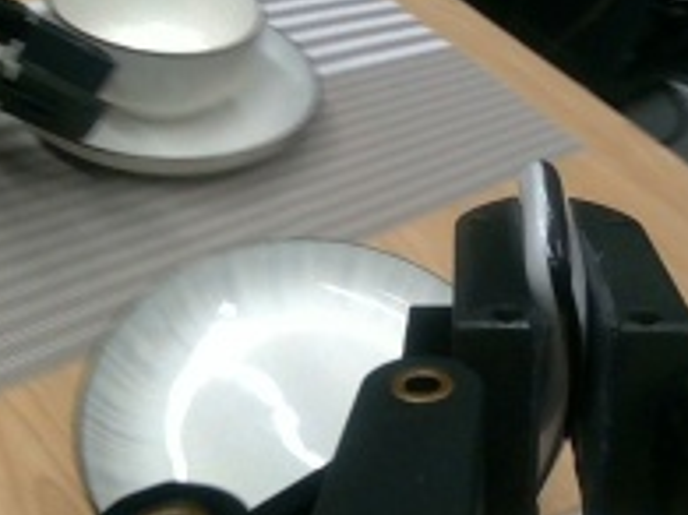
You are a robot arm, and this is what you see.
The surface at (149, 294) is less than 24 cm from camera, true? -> No.
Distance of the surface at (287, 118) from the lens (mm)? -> 473
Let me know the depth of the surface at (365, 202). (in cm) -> 46.4
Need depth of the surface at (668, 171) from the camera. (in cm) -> 54.6
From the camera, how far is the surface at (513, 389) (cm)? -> 7.5
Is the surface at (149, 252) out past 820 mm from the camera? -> No.
